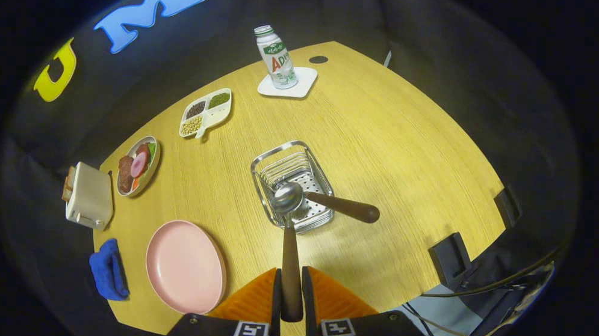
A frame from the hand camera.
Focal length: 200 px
The range from the camera to the divided snack dish at (204, 112) is 0.482 metres.
The range from the camera to the food plate at (138, 165) is 0.419 metres.
The range from the camera to the bottle at (276, 58) is 0.379 metres.
The range from the camera to the pink plate at (185, 266) is 0.271 metres.
The range from the camera to the point at (327, 295) is 0.087 metres.
The range from the camera to the point at (173, 273) is 0.266 metres.
The direct distance between the food plate at (138, 165) and the bottle at (276, 58) works out to 0.480 metres.
